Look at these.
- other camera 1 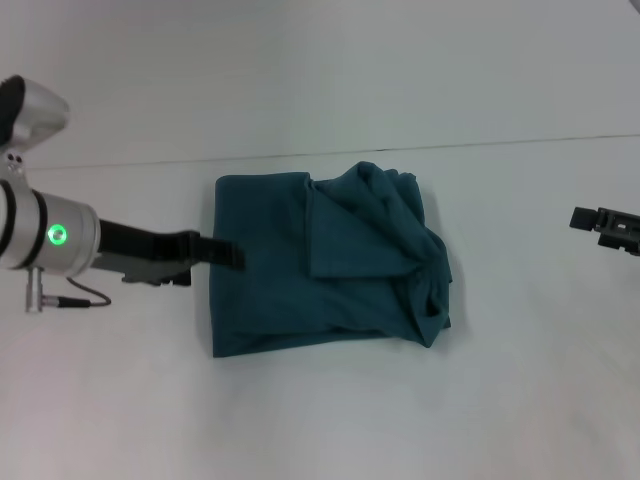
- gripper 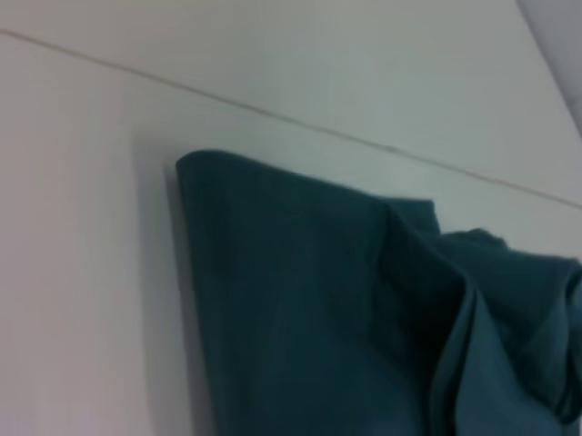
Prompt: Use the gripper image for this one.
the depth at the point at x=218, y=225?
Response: 29.4 centimetres

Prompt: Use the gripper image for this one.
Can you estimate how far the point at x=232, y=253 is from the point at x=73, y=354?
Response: 9.3 centimetres

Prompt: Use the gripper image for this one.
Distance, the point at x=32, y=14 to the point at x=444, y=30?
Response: 48.8 centimetres

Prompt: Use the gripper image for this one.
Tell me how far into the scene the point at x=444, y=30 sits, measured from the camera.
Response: 64.9 centimetres

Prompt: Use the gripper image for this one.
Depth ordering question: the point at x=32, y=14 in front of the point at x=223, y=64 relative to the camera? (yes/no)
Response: yes

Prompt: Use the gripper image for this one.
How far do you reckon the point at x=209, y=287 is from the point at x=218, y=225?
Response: 3.5 centimetres

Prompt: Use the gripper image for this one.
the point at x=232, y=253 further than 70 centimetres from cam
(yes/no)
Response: no

